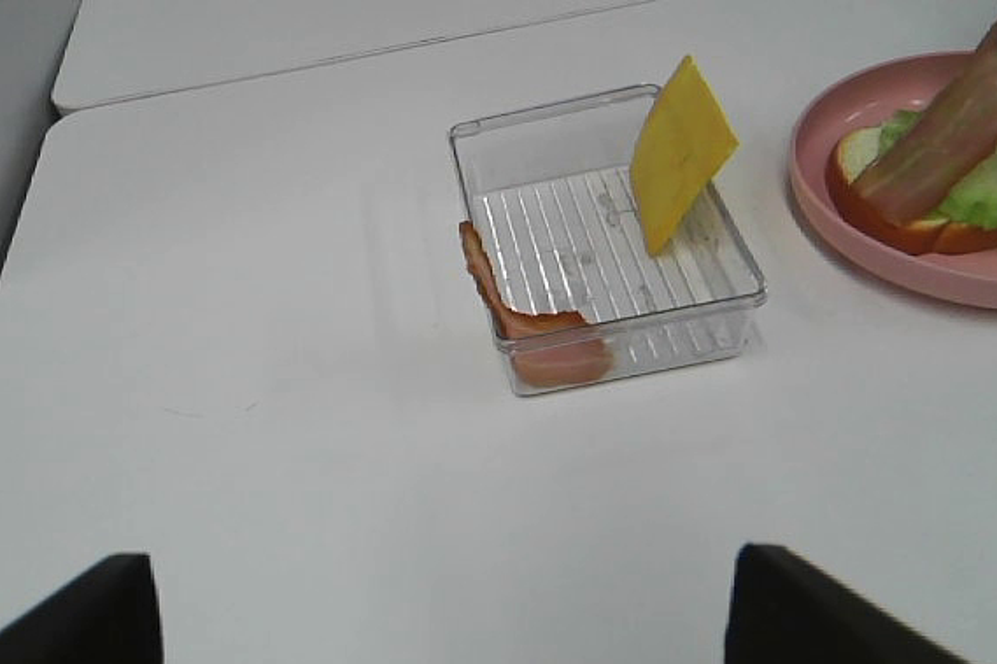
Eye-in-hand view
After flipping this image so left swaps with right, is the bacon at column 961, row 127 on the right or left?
Left
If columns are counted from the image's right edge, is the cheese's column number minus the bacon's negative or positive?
Positive
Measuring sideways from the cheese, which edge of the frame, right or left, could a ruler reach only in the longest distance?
Left
